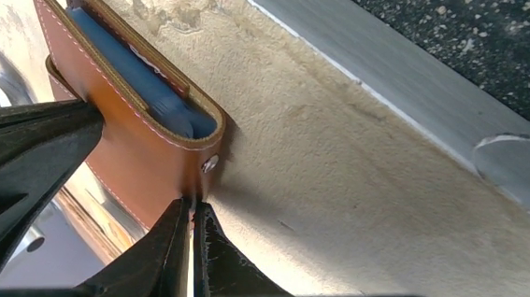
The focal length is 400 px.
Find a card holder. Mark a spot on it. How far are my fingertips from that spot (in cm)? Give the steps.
Where the fingertips would meet: pixel (193, 207), depth ≈ 14.8 cm
Card holder: pixel (151, 165), depth ≈ 13.4 cm
Ahead = object depth - fingertip depth = 13.4 - 14.8 = -1.4 cm
Right of the fingertips ≈ -1.3 cm
Down from the fingertips ≈ -1.6 cm
Straight-line distance = √(ahead² + right² + down²) = √((-1.4)² + (-1.3)² + (-1.6)²) = 2.5 cm
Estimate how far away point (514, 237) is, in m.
0.07
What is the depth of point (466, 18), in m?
0.07
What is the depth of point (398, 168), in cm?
7.7
